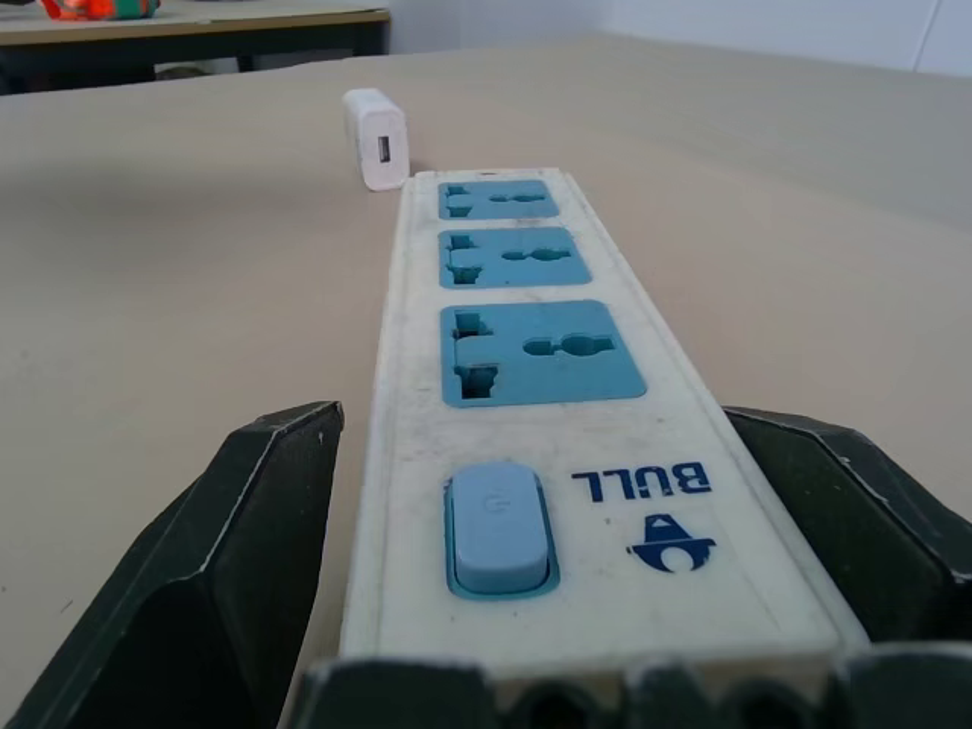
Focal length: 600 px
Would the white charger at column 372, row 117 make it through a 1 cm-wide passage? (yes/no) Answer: no
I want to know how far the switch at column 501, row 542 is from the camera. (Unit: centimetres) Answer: 6.9 cm
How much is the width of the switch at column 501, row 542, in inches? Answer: 0.4 in
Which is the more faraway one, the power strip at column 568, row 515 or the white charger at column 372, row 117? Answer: the white charger
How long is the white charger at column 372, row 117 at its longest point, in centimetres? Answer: 5.1 cm
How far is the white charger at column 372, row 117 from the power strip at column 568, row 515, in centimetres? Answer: 25.5 cm
